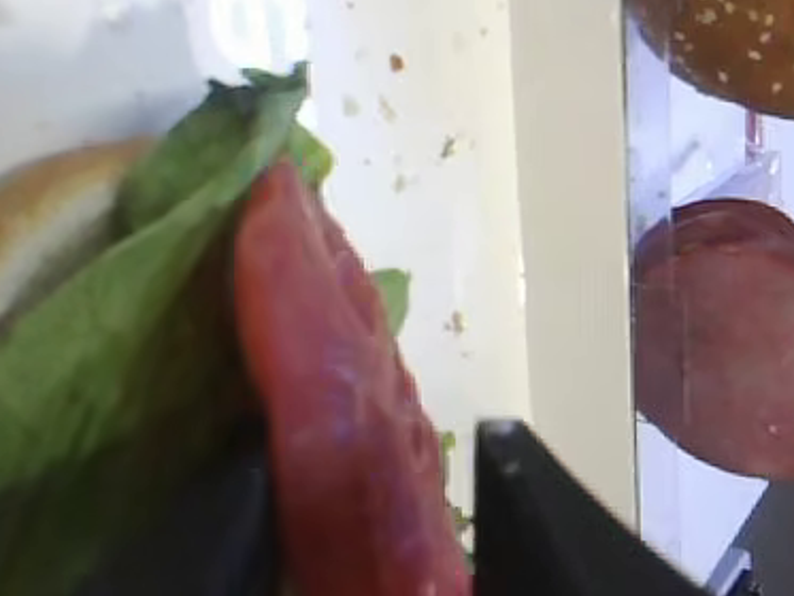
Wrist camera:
Query: How big is the sideways gap from the hand to the bright-red tomato slice near (367, 535), and which way in metres?
Result: left by 0.002 metres
Query: What's the camera depth reading for the bright-red tomato slice near (367, 535) in metres?
Result: 0.109 metres
